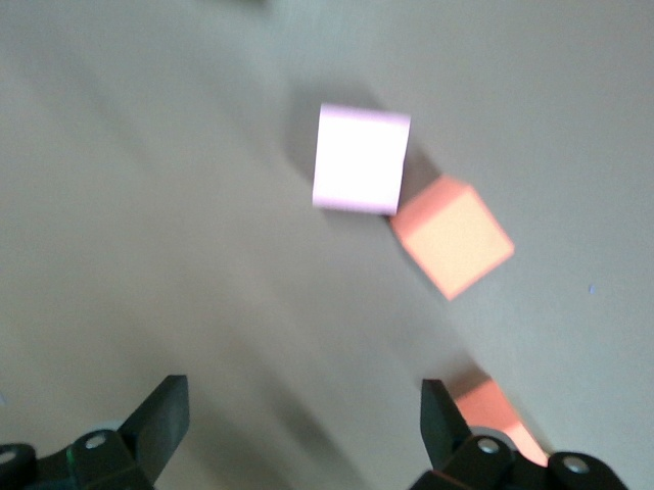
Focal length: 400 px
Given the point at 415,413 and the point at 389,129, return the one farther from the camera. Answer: The farther one is the point at 415,413.
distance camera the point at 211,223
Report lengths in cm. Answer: The point at 211,223 sits about 33.9 centimeters away.
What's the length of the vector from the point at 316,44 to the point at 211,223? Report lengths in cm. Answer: That's roughly 16.7 centimeters.
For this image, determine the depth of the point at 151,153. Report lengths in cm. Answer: Estimated at 32.1 centimeters.
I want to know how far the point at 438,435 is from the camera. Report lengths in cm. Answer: 12.5 centimeters.
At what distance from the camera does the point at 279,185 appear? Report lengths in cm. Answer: About 33.1 centimeters.
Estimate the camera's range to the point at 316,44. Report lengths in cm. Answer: It's roughly 29.9 centimeters from the lens.
